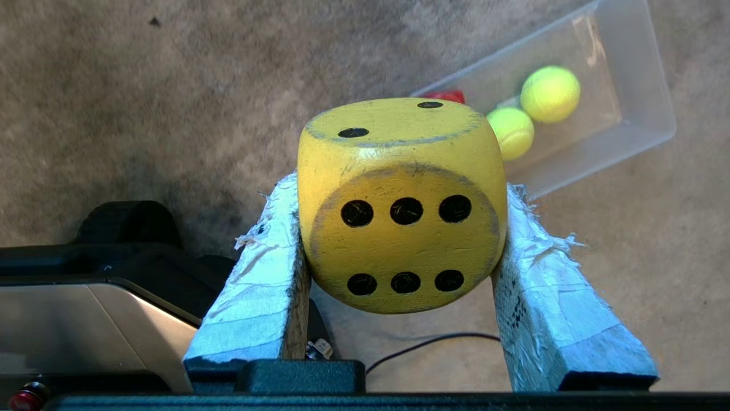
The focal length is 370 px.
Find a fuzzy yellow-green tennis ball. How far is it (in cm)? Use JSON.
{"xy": [551, 87], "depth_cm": 41.6}
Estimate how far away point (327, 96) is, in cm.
48.4
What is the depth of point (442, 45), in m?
0.461
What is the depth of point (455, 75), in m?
0.464
